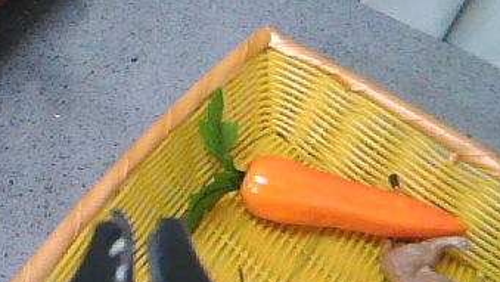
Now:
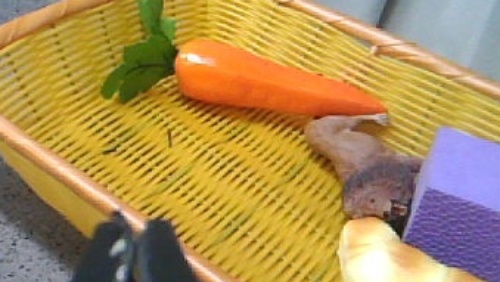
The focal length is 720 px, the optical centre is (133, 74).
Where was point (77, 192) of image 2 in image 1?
out of view
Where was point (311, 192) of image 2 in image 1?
out of view
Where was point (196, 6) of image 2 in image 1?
[257, 86]
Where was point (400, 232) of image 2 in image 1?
out of view
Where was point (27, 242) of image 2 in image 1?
out of view
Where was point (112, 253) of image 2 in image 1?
on the gripper
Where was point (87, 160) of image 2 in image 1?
out of view
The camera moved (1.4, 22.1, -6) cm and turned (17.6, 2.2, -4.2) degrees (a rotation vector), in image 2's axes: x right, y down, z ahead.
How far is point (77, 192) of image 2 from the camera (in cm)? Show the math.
In image 1: out of view, so can't triangulate
Estimated depth ≈ 30.3 cm
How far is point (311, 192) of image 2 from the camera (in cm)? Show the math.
In image 1: out of view, so can't triangulate
Estimated depth ≈ 43.2 cm
